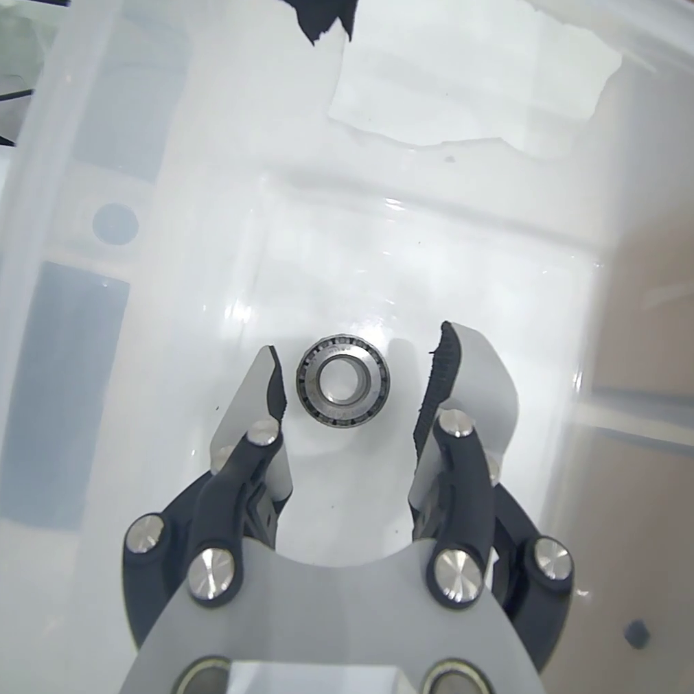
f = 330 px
The breadth of the metal roller bearing at 343,381 is about four centimetres.
The depth of the metal roller bearing at 343,381 is fourteen centimetres.
